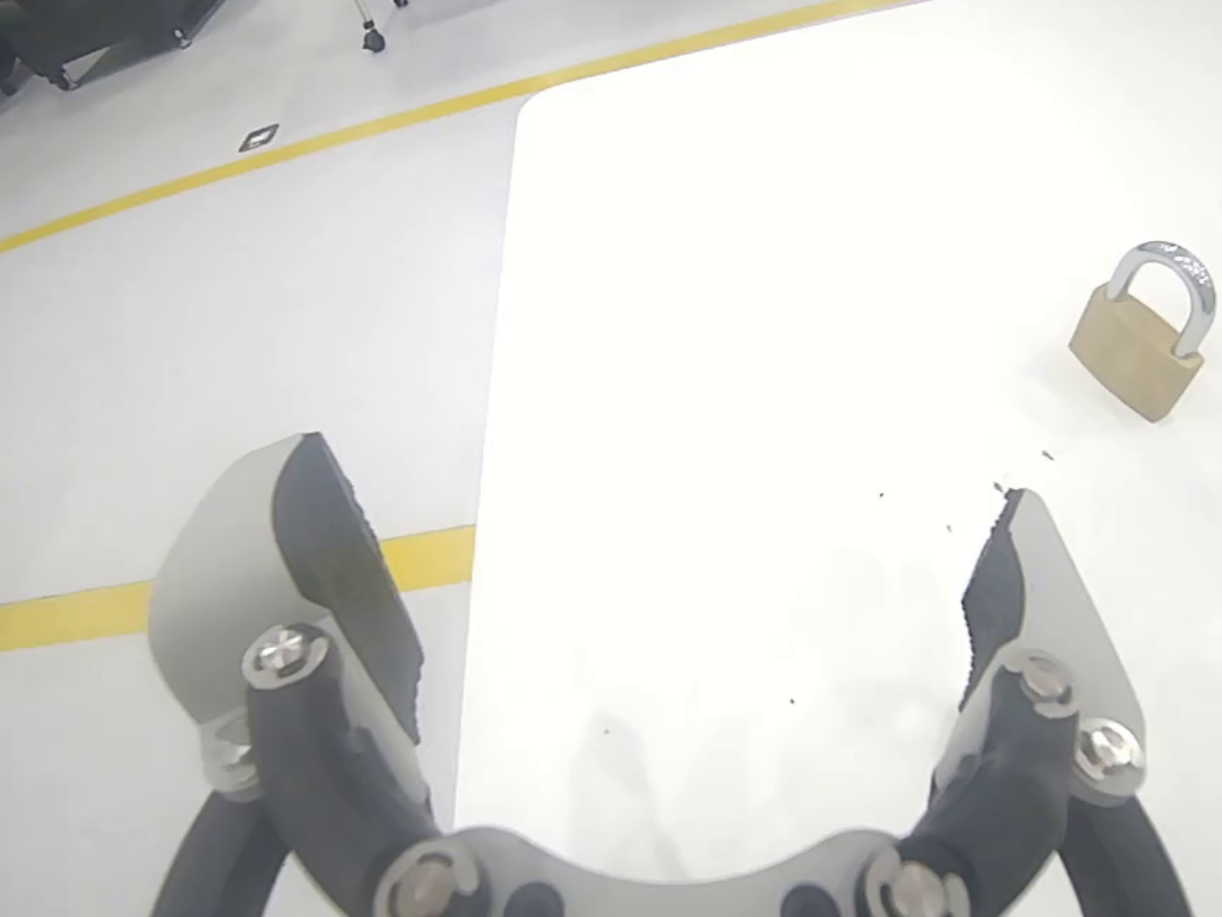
Could you estimate how far the silver shackle is from the camera?
=> Approximately 20.7 centimeters.
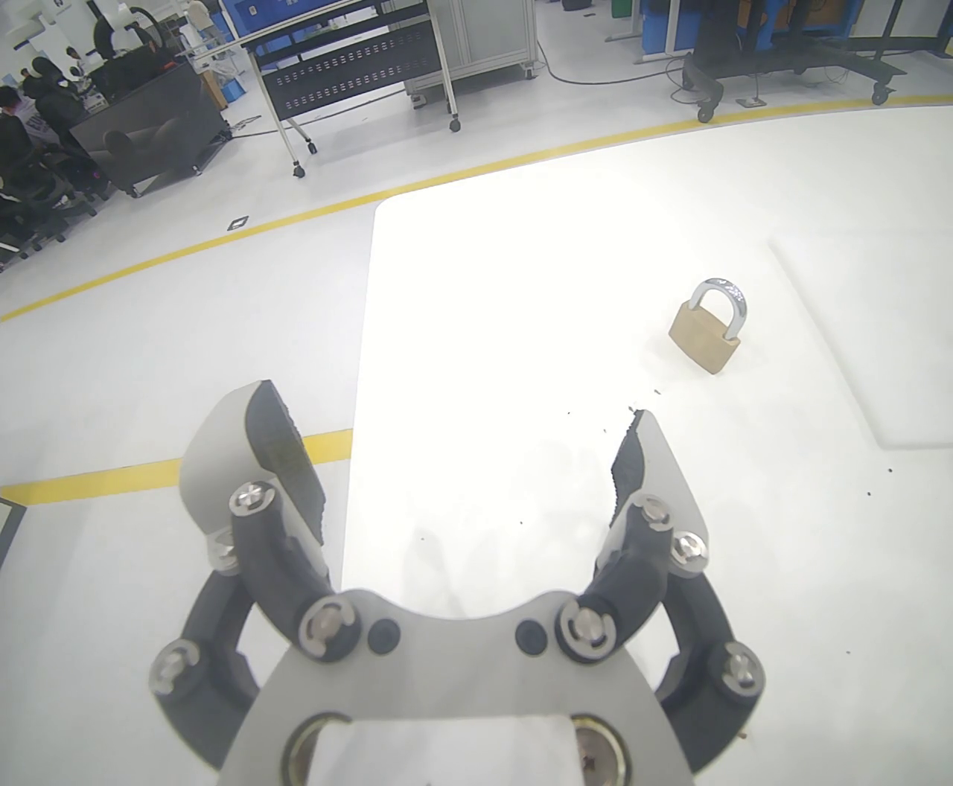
Could you estimate how far the brass padlock is from the camera?
=> Approximately 23.9 centimeters.
